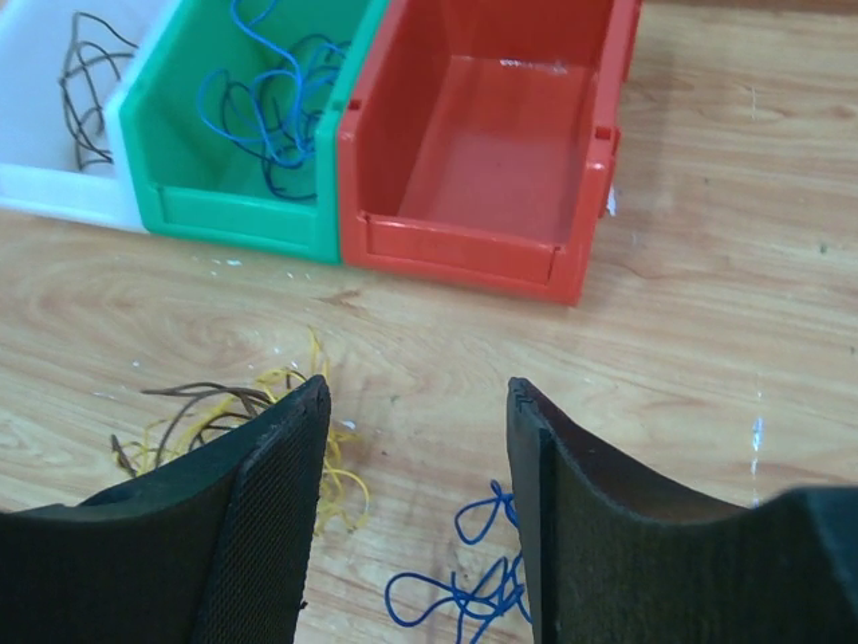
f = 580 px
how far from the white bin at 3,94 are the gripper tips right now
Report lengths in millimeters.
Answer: 354 millimeters
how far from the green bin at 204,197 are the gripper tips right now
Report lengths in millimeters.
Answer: 213 millimeters
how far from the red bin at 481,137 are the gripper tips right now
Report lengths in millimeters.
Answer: 235 millimeters
